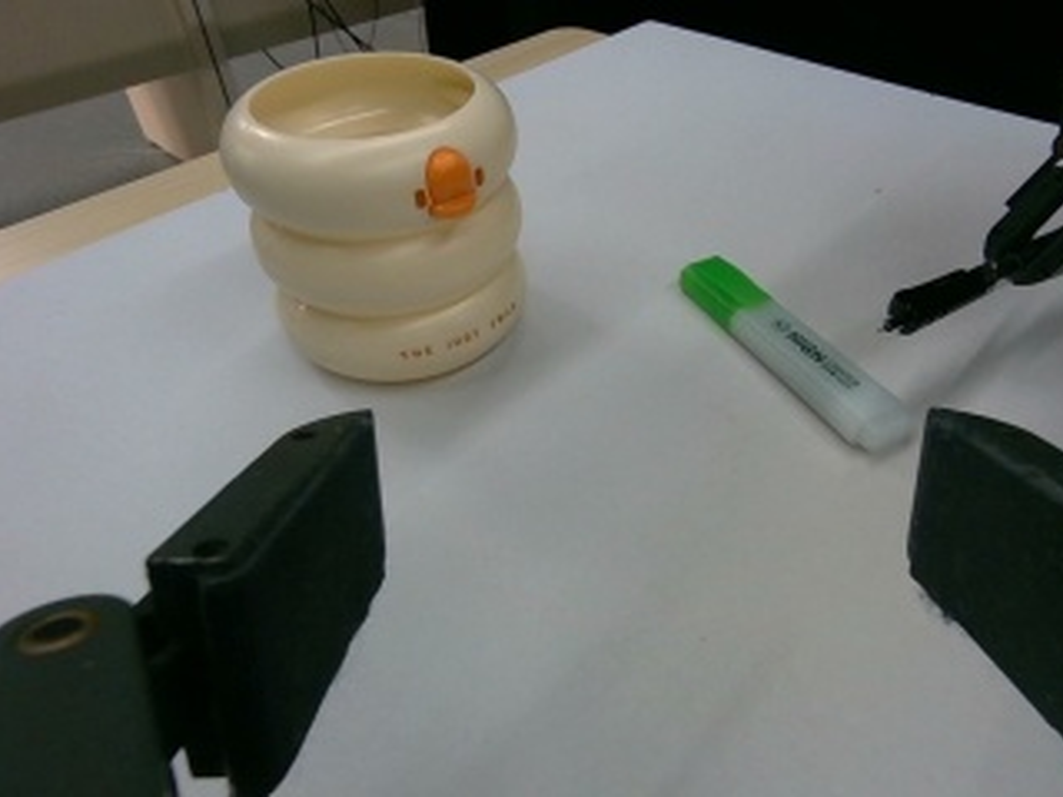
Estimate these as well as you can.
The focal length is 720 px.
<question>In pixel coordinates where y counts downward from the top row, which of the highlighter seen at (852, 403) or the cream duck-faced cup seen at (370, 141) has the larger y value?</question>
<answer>the highlighter</answer>
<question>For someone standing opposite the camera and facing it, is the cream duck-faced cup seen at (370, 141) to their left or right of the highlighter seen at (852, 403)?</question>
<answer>right</answer>
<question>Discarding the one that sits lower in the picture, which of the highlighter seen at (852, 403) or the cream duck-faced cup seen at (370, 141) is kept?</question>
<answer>the cream duck-faced cup</answer>
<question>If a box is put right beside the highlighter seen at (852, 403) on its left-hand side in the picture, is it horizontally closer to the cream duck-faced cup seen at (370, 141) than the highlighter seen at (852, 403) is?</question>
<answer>yes</answer>
